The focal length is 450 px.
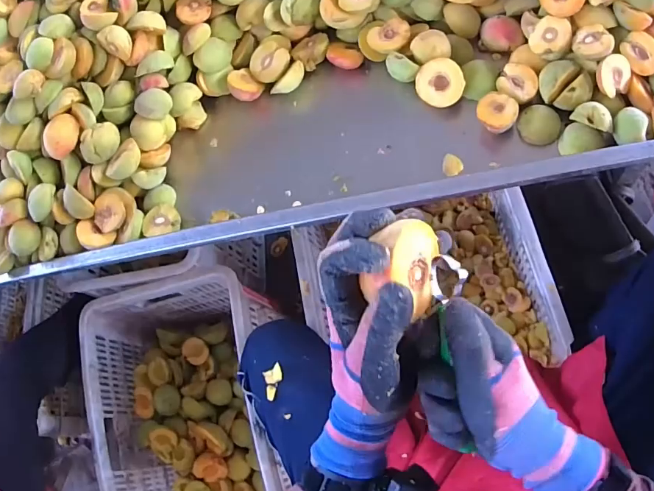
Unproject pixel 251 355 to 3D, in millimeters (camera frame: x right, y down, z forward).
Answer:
(-103, 145, 584)

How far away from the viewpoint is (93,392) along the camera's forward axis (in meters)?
0.741

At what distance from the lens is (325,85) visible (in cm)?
64.0

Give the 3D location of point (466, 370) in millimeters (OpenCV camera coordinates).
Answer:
(82, 76, 255)

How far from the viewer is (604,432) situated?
1.219 feet

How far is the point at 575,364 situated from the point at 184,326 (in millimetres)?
792

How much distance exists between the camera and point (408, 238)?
0.881 ft

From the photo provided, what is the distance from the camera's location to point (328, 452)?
0.992 ft

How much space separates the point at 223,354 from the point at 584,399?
0.689 metres

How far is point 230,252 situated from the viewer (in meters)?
0.862

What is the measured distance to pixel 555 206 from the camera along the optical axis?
29.08 inches

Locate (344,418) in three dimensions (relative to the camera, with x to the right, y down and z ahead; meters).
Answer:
(0.008, 0.118, 0.294)

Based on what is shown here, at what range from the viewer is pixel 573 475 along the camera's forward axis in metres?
0.228

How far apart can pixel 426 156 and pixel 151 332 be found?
2.305ft

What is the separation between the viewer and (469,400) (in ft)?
0.826
